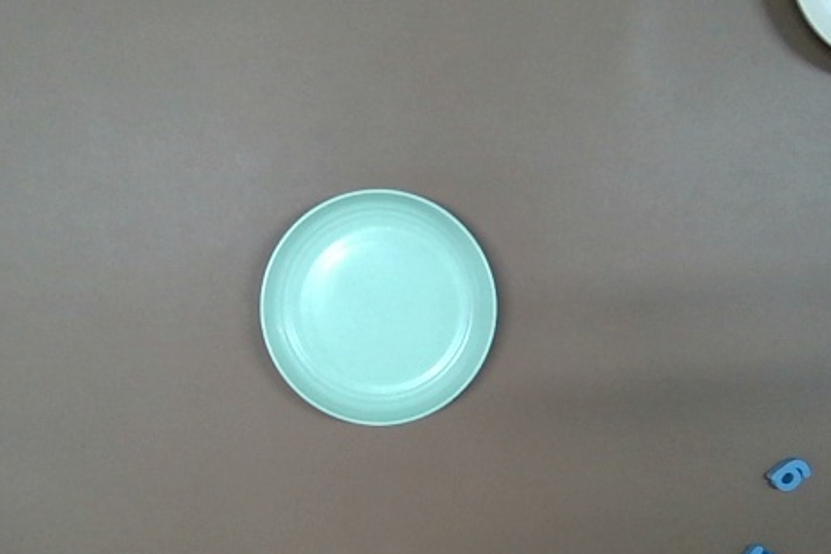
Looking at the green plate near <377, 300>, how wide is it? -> About 20.0cm.
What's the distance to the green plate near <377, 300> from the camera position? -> About 61.2cm.
